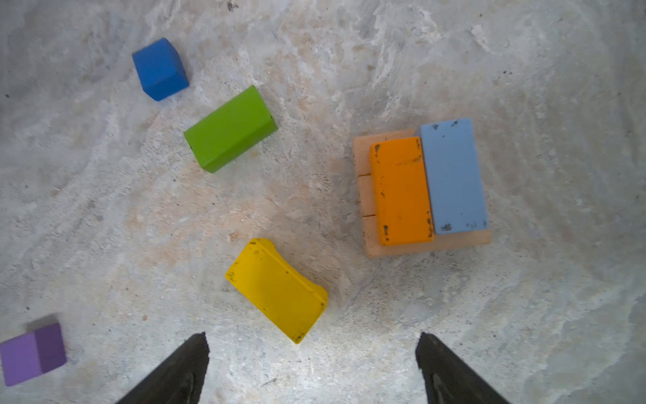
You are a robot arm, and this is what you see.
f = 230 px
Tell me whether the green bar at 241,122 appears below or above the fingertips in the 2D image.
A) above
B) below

A)

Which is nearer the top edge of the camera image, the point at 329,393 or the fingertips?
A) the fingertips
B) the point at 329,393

A)

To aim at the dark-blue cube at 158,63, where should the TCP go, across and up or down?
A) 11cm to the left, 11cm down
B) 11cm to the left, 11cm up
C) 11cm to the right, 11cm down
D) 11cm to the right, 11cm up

B)

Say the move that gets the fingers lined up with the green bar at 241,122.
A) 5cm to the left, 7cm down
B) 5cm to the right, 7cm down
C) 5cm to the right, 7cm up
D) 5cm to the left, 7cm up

D)

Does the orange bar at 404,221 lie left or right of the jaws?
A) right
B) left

A)

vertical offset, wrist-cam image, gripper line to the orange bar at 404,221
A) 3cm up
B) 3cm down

A)

